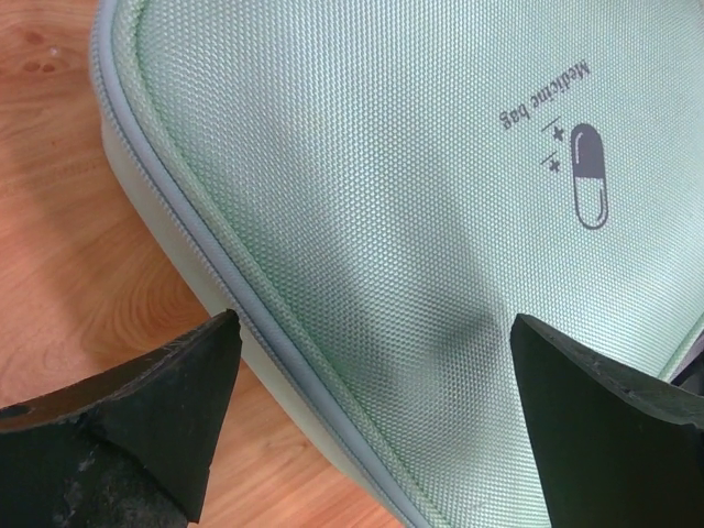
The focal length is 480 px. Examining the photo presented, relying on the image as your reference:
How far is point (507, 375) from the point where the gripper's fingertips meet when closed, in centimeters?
4.7

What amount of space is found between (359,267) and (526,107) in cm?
8.4

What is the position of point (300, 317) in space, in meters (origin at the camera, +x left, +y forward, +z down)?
(0.013, 0.126, 0.014)

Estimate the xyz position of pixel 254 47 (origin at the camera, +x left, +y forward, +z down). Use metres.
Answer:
(0.025, 0.123, -0.055)

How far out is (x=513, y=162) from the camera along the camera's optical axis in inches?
6.17

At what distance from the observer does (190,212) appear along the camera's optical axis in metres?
0.117

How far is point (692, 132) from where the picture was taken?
200mm

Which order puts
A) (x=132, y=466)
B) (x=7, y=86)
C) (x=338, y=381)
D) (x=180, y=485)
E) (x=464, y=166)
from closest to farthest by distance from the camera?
(x=132, y=466)
(x=180, y=485)
(x=338, y=381)
(x=464, y=166)
(x=7, y=86)

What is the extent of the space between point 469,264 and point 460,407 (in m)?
0.044

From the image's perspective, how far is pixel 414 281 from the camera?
140mm

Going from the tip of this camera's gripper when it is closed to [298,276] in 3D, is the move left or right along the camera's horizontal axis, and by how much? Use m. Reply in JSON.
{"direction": "left", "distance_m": 0.021}

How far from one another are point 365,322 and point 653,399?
73 millimetres

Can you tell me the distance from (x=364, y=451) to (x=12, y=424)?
0.088m

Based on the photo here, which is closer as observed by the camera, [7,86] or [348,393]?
[348,393]

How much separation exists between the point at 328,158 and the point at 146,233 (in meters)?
0.106

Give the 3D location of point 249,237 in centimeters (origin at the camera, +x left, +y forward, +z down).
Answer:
(2.6, 12.2, -0.7)

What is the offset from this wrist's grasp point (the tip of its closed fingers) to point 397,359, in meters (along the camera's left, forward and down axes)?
(-0.006, -0.013, 0.008)

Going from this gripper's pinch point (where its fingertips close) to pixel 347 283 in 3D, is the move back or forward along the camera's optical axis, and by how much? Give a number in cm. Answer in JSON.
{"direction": "back", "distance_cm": 1.8}

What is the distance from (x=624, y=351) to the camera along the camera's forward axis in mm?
178

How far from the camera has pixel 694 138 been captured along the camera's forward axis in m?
0.201

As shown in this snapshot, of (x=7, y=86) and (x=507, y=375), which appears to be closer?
(x=507, y=375)

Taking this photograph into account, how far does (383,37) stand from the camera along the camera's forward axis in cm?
13.8

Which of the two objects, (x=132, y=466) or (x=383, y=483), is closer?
(x=132, y=466)

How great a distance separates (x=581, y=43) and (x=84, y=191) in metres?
0.199

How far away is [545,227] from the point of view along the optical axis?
0.530 ft

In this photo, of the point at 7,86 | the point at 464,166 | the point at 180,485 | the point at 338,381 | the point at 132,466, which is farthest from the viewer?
the point at 7,86

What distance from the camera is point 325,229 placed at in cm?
12.9
